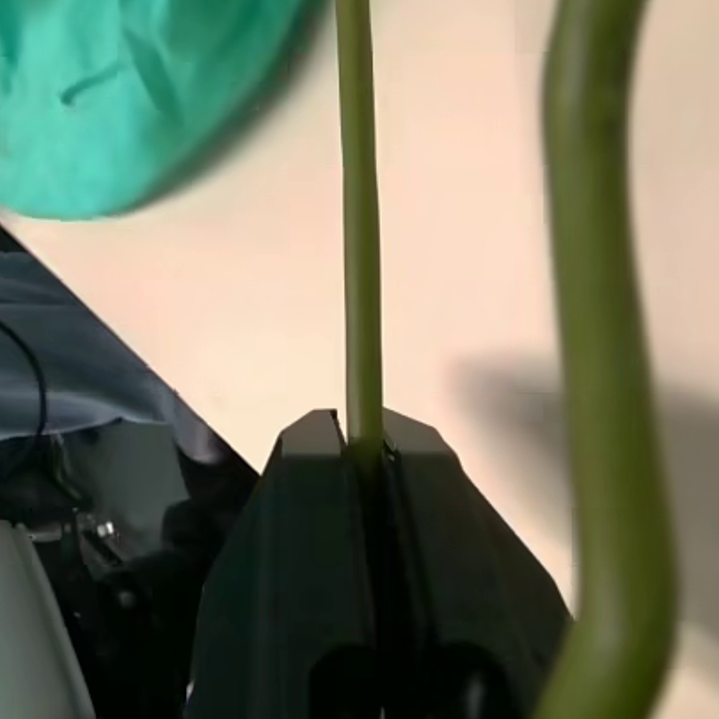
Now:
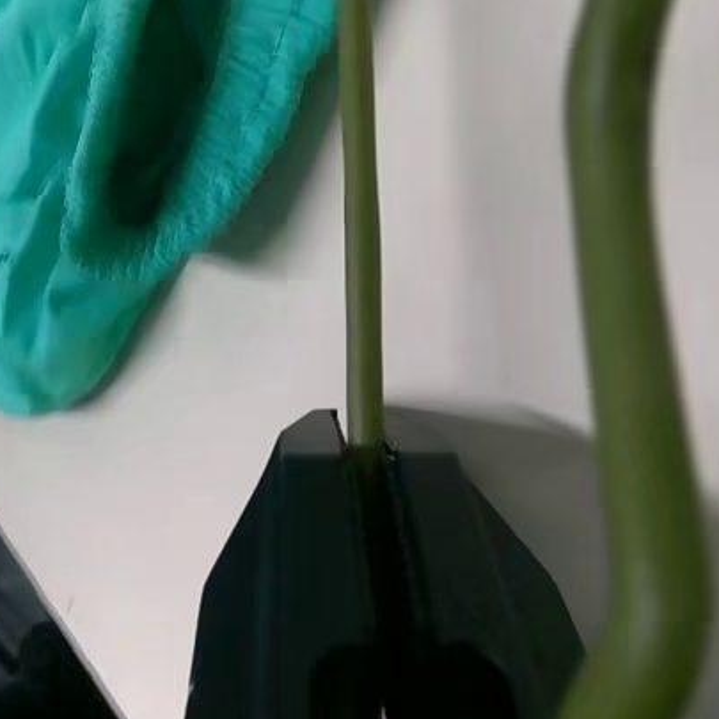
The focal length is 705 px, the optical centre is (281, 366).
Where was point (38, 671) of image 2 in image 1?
[180, 539]
